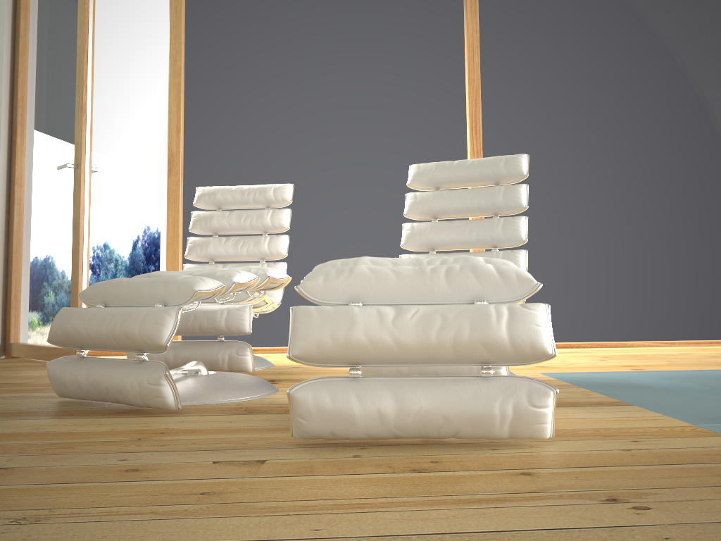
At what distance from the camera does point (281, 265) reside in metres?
3.26

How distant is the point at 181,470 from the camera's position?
1.16 metres

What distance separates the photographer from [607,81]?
13.3 ft

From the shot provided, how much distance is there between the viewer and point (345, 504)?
3.14ft

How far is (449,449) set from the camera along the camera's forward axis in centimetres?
129

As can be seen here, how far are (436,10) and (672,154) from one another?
1.80 metres

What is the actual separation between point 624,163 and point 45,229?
3.51 m

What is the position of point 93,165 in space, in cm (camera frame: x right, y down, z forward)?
(-1076, -346, 2512)

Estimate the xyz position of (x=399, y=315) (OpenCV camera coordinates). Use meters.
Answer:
(0.08, 0.14, 1.32)

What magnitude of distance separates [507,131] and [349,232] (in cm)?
121

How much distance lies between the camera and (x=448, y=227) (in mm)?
2772

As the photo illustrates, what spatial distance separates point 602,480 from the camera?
3.50 feet

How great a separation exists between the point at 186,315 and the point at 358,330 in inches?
59.4

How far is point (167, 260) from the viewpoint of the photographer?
12.4 ft

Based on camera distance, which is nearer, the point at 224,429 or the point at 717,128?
the point at 224,429

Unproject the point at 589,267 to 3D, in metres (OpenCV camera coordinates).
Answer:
(1.45, 0.10, 3.96)

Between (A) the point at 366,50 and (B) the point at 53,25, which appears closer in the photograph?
(B) the point at 53,25

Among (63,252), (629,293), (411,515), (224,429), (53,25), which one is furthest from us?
(629,293)

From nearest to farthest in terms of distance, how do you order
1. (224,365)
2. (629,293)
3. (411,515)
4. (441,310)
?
1. (411,515)
2. (441,310)
3. (224,365)
4. (629,293)

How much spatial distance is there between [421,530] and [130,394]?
1162 millimetres

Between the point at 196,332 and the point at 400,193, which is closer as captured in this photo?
the point at 196,332

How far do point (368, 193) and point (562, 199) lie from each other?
1244 mm

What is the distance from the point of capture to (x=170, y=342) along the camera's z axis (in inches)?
67.6
